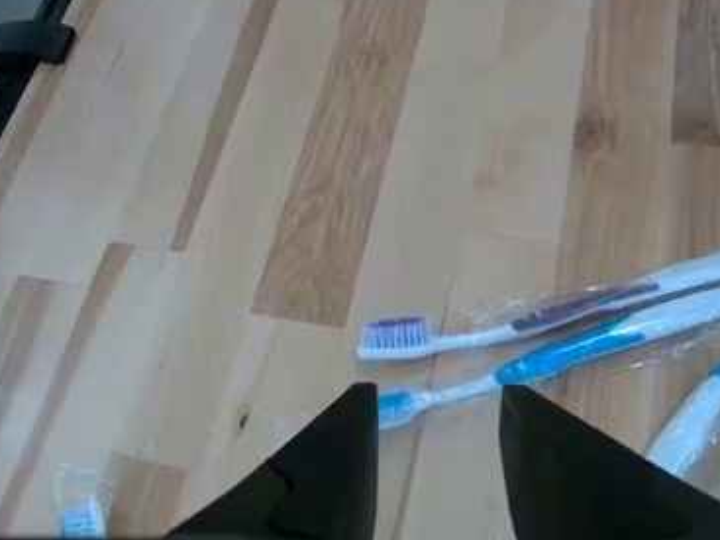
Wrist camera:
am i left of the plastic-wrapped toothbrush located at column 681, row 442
Yes.
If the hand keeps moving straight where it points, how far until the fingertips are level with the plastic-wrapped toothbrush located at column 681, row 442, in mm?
About 109 mm, forward only.
